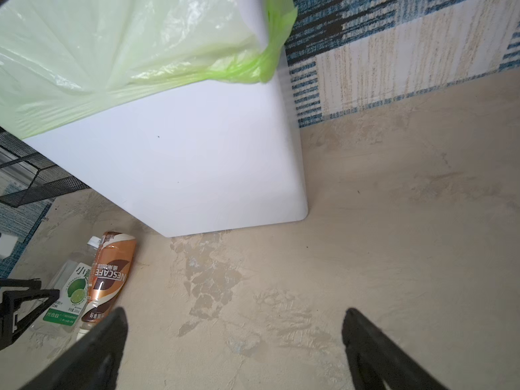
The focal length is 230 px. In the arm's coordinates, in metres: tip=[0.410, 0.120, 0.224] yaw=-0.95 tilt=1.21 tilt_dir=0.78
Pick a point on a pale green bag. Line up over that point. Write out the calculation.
Pale green bag: at (55, 60)
Going straight down, the gripper lands at: (310, 371)
Offset right in the image ≈ -0.102 m
Offset up in the image ≈ 0.157 m
Image right, in the arm's axes = (cos(yaw), sin(yaw)) = (cos(-0.95), sin(-0.95)) = (0.582, -0.813)
Image up, in the arm's axes = (-sin(yaw), cos(yaw)) = (0.813, 0.582)
Move = offset right · image right + offset up · image up = -0.102 · (0.582, -0.813) + 0.157 · (0.813, 0.582) = (0.068, 0.174) m
Target = tip + move = (0.410, 0.120) + (0.068, 0.174) = (0.478, 0.294) m
Distance to move = √(0.068² + 0.174²) = 0.187 m
Lined up before moving (within 0.02 m)? 0.187 ≥ 0.02, so no
